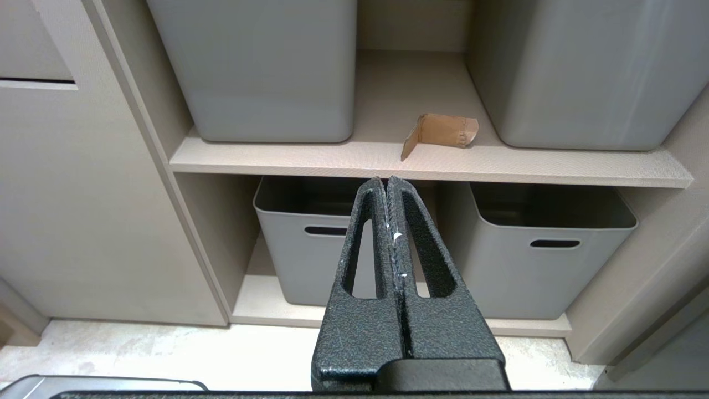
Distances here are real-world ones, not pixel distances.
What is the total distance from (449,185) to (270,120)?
416 millimetres

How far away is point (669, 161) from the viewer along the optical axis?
509 mm

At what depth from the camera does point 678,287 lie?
1.825 feet

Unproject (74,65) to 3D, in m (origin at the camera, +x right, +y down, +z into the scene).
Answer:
(-0.310, -0.149, 0.393)

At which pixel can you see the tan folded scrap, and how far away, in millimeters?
(440, 133), 524 millimeters

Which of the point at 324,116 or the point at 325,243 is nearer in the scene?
the point at 324,116

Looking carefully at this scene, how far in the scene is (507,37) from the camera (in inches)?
19.52

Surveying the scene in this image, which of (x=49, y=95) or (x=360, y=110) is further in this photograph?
(x=360, y=110)

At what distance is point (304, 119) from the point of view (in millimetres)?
498

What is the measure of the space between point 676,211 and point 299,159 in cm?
54.2

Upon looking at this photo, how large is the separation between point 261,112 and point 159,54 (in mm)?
148

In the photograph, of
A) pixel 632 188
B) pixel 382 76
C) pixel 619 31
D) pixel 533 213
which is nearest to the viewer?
pixel 619 31

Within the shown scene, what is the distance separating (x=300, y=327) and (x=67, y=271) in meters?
0.451

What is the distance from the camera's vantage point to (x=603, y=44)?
0.415m

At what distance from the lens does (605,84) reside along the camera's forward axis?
0.448 metres

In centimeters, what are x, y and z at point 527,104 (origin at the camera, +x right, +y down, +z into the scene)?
(22.7, -12.8, 47.6)

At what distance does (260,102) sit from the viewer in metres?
0.480

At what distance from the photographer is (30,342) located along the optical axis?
763 mm
